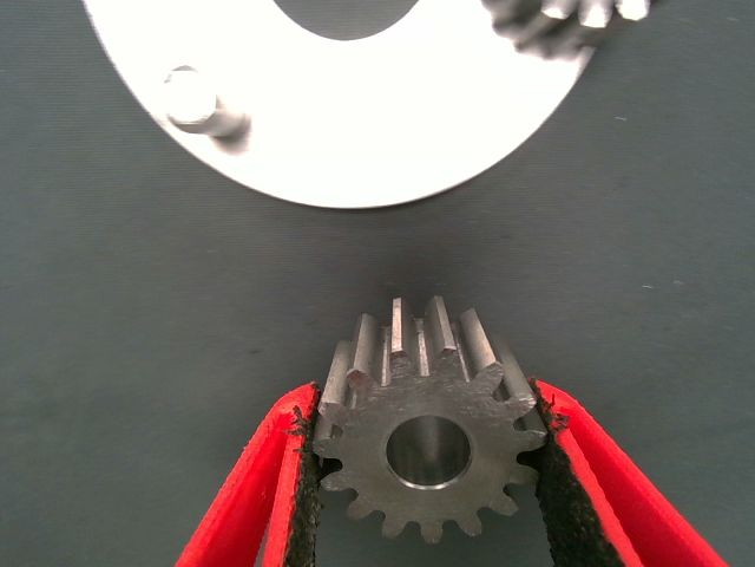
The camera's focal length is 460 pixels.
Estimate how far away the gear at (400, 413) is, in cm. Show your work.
Actual size ≈ 4.0 cm
Edges: (322, 396), (542, 445)
Size in pixels = √((542 − 322)² + (445 − 396)²) = 225 px
Distance from the camera = focal length × actual size / size in pixels = 460 × 4.0 / 225 = 8.2 cm
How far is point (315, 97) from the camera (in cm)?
11.3
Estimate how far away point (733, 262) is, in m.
0.134
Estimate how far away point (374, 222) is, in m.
0.132
